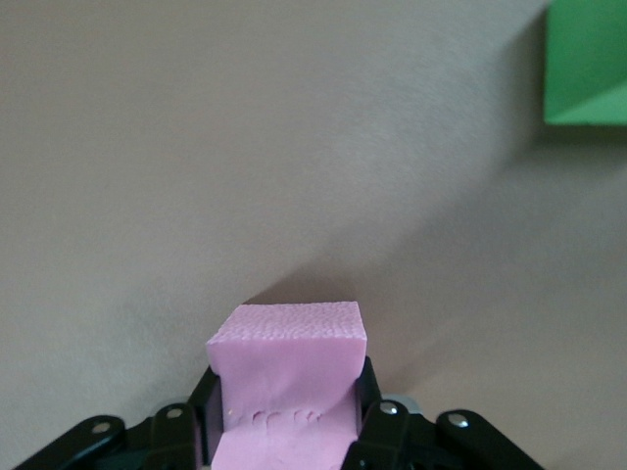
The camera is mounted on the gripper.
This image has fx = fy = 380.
Operator: Check whether the distance from the camera to the spot at (26, 217) is below 0.36 m.
Robot: yes
Operator: Is the gap between the camera and the spot at (35, 83) smaller than 0.096 m?
Robot: no
Operator: How far does the camera sit from the spot at (175, 260)?
Robot: 0.195 m
Operator: distance from camera to the spot at (532, 115)?
Robot: 0.185 m
